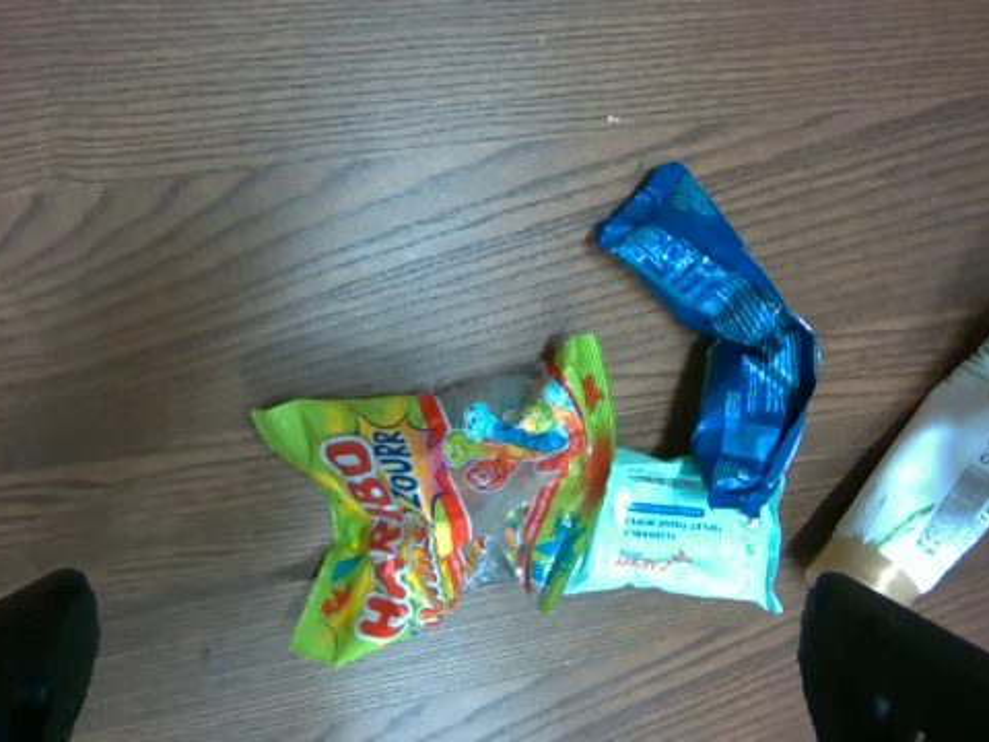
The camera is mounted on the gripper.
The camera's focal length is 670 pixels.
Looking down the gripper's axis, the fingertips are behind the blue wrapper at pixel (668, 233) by 0.247 meters.
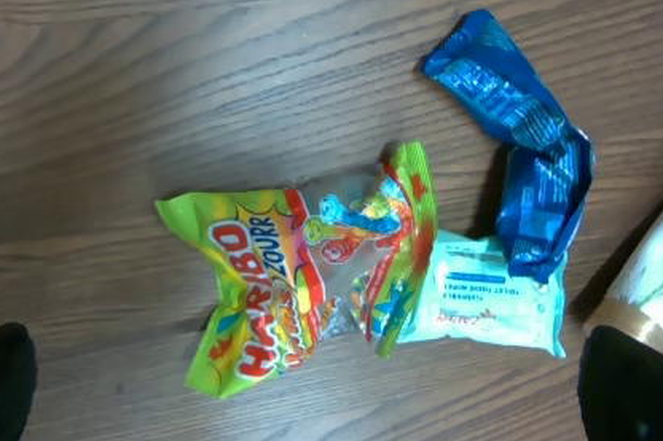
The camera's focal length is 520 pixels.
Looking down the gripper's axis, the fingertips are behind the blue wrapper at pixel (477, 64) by 0.247 meters.
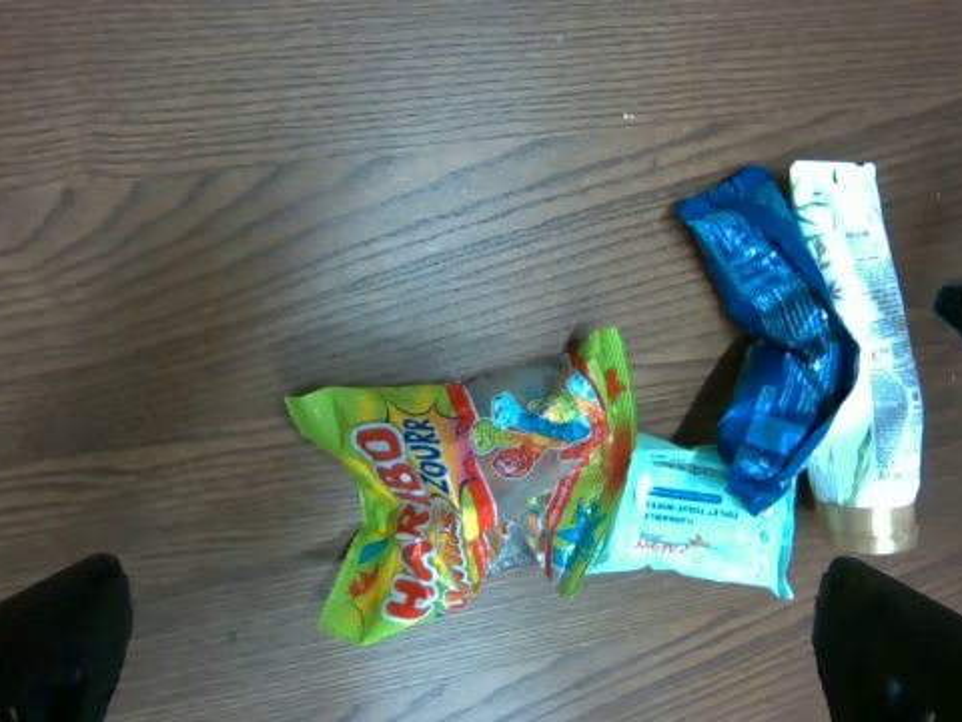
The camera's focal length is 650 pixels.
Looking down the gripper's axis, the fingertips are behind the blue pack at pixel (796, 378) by 0.220 meters.
